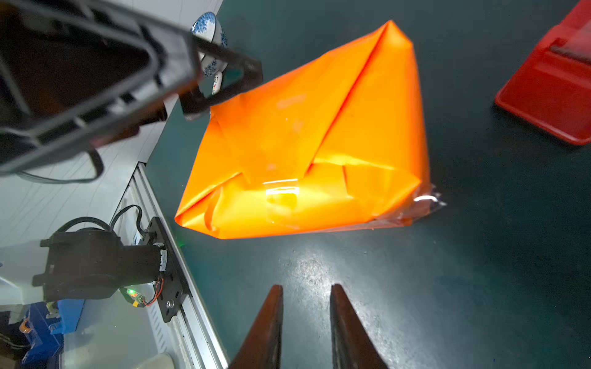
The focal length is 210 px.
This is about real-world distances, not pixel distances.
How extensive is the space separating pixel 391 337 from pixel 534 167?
0.551 ft

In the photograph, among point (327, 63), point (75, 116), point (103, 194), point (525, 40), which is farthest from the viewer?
point (103, 194)

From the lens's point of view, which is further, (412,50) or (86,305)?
(86,305)

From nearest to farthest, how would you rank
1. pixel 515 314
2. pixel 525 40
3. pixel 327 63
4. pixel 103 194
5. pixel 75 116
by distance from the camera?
pixel 75 116 → pixel 327 63 → pixel 515 314 → pixel 525 40 → pixel 103 194

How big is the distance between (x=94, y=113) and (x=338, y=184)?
0.319ft

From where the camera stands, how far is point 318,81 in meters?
0.101

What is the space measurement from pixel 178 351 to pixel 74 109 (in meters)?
0.386

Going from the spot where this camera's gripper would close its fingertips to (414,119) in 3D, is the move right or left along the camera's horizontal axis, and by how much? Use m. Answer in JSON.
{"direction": "right", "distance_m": 0.045}

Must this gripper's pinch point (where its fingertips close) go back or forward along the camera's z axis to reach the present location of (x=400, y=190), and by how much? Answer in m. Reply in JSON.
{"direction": "back", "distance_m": 0.018}

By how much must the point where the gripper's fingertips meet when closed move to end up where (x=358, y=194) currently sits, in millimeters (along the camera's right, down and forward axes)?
(23, -44, -12)

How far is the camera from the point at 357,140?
0.085 m

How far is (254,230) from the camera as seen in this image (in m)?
0.109

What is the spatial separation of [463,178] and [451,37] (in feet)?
0.440

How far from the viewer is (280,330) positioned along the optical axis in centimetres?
7.6

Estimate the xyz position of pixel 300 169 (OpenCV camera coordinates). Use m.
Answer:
(-0.001, -0.003, 0.090)

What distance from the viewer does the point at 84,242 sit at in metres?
0.285

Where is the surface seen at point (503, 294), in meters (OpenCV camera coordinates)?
(0.142, 0.079, 0.148)

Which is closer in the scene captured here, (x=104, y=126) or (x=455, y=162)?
(x=104, y=126)

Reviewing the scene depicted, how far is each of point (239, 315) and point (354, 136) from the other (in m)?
0.288

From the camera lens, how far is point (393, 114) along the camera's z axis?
83 mm

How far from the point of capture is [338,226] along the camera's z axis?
9.3cm

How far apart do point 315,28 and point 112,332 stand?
0.715 meters

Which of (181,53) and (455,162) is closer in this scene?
(181,53)

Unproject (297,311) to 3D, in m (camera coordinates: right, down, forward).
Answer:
(-0.007, 0.140, 0.232)

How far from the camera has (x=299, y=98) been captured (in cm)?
10.5

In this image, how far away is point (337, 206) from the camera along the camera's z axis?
0.086 metres

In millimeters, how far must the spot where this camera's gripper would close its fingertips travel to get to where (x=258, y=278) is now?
200
